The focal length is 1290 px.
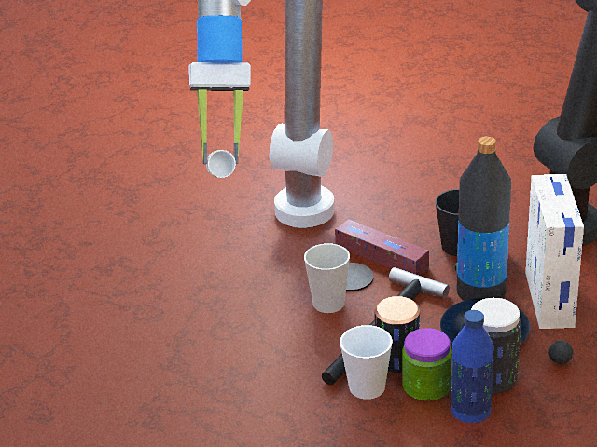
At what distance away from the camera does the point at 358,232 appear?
242.3 centimetres

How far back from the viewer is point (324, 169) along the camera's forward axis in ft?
8.12

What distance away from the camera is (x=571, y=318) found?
2204 millimetres

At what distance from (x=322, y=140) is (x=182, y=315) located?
17.02 inches

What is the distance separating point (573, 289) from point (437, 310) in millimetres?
245

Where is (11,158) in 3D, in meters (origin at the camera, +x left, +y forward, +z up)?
(0.625, 2.799, 0.141)

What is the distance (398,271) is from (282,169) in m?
0.32

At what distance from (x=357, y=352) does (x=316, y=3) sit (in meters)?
0.66

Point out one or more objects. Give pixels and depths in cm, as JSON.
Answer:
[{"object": "bottle", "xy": [483, 225], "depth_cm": 218.7}]

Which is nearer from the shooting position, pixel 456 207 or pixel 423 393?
pixel 423 393

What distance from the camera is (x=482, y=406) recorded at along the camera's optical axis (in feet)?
6.60

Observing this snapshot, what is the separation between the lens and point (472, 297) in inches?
89.64

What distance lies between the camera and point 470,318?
1944mm

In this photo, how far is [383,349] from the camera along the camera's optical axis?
209.0 cm

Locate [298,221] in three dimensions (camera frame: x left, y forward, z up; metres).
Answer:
(-0.001, 2.503, 0.005)

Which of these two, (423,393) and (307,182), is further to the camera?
(307,182)

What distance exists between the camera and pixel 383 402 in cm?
207.7

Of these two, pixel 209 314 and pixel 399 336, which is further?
pixel 209 314
